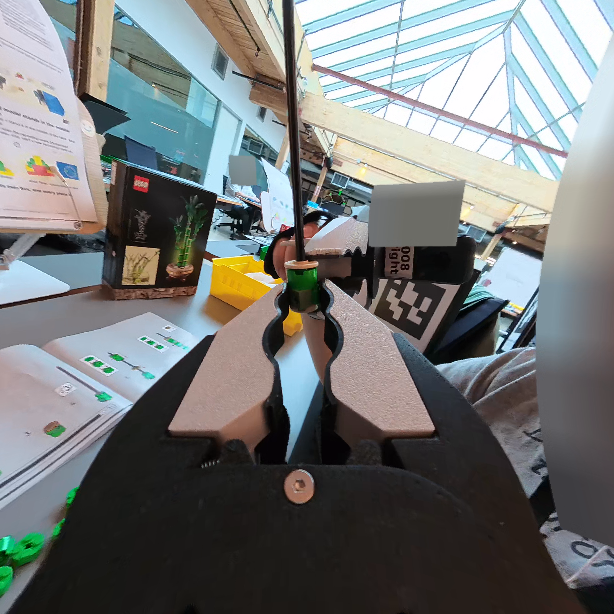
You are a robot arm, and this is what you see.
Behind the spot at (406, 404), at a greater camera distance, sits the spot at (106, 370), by 297 mm.
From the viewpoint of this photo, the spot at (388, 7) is 4743 mm away.
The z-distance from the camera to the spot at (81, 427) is 285 mm.
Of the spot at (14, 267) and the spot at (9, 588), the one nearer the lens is the spot at (9, 588).
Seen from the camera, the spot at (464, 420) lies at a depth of 66 mm.
